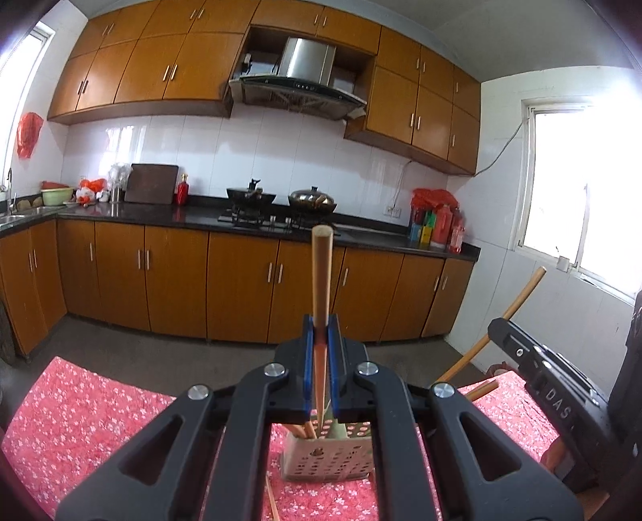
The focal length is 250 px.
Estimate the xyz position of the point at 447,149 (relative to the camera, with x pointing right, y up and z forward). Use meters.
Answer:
(0.970, 0.858, 1.558)

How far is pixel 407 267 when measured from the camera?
150.9cm

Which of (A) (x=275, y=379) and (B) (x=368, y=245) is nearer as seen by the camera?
(A) (x=275, y=379)

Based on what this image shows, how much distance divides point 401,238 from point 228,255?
4.218ft

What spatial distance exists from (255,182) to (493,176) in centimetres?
175.5

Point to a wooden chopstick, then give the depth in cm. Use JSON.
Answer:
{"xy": [321, 273], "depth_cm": 9.2}

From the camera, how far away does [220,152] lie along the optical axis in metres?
1.50

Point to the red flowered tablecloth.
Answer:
(80,409)

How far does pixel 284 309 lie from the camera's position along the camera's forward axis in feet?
4.53

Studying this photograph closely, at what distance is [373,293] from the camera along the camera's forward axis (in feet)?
4.92

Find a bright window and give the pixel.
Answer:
[582,192]

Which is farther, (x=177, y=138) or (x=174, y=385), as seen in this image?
(x=177, y=138)

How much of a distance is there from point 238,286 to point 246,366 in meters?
0.45

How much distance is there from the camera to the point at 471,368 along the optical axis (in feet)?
4.93

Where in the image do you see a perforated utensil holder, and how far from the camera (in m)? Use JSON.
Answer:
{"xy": [329, 461], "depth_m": 0.217}

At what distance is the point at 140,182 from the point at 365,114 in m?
1.61

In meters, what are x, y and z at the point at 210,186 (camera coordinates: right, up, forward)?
(-0.770, 0.526, 1.555)

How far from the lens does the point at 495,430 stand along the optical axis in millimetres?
44

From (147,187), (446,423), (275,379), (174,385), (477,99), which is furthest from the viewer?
(477,99)

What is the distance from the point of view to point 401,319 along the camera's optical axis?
1.64m

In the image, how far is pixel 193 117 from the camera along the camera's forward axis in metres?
1.37
